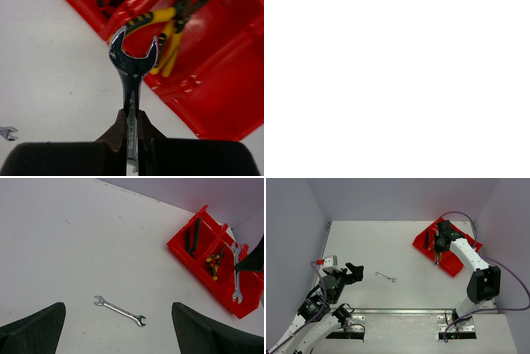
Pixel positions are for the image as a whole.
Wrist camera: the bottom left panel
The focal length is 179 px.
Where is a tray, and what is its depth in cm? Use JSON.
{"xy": [247, 307], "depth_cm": 59.7}
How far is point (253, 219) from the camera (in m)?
0.864
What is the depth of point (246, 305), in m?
0.608
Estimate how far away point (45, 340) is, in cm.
11.3
